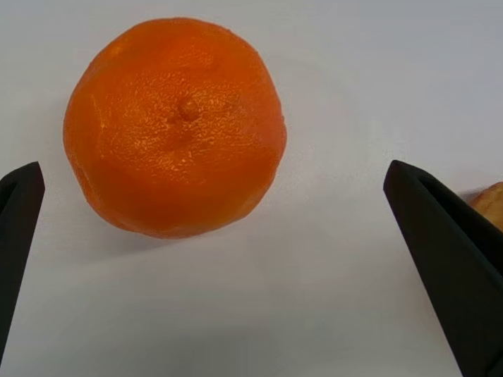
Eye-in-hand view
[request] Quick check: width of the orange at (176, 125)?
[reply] To grasp the orange at (176, 125), the gripper must open about 6.9 centimeters.
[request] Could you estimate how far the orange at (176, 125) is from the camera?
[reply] The distance from the camera to the orange at (176, 125) is 13.0 centimeters.
